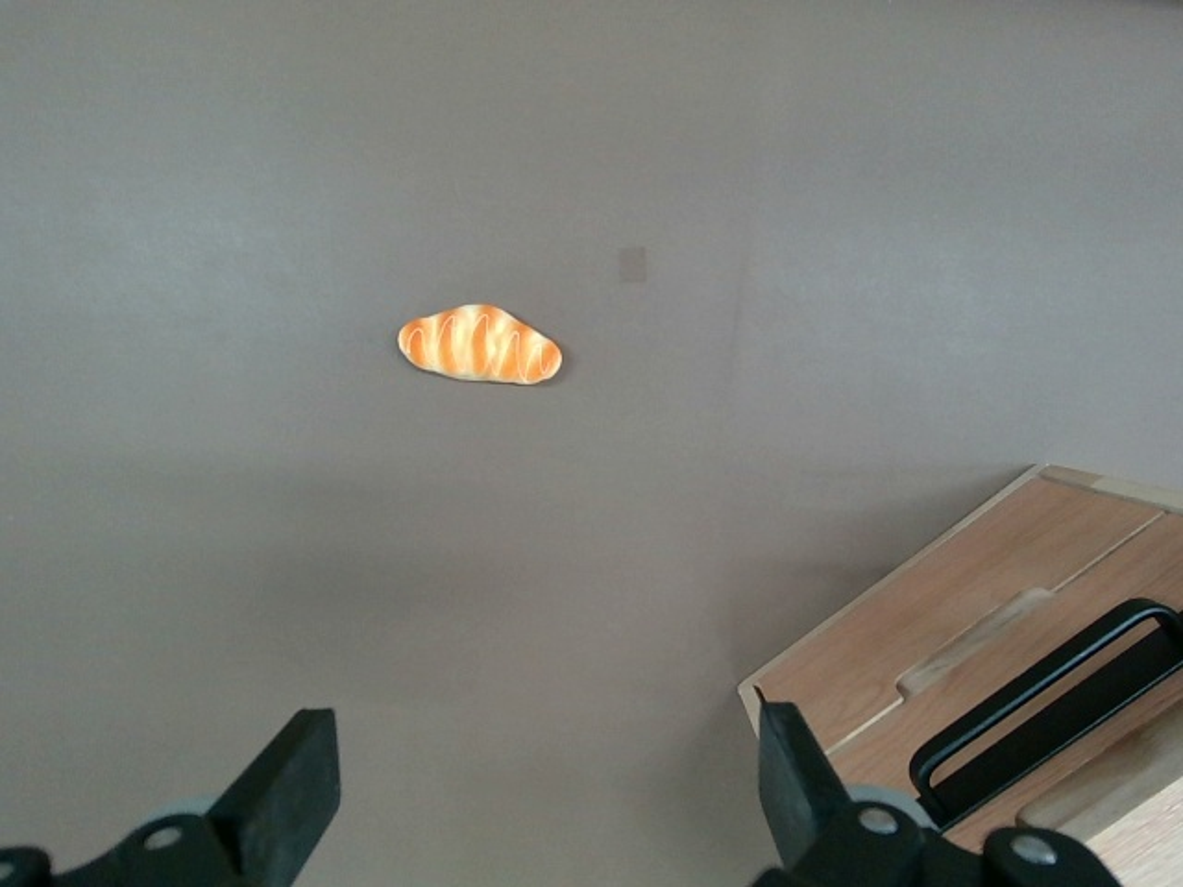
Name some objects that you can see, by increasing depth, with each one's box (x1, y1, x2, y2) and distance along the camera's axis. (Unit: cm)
- wooden box: [739, 468, 1183, 887], 51.0 cm
- orange bread: [397, 305, 562, 384], 59.9 cm

